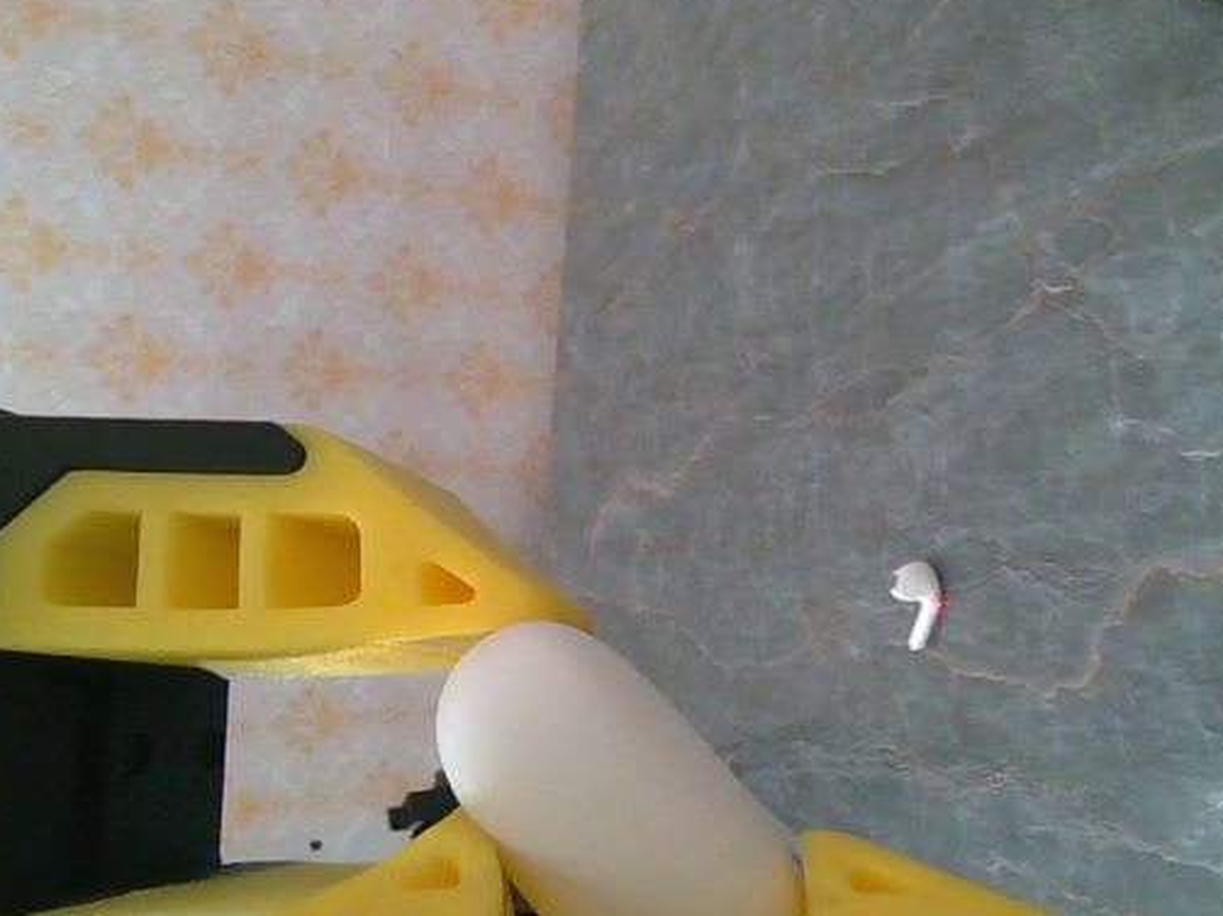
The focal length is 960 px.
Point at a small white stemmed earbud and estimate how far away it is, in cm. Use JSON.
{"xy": [917, 583], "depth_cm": 34.0}
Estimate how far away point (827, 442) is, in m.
0.402
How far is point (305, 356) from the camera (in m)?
0.708
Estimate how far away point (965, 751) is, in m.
0.330
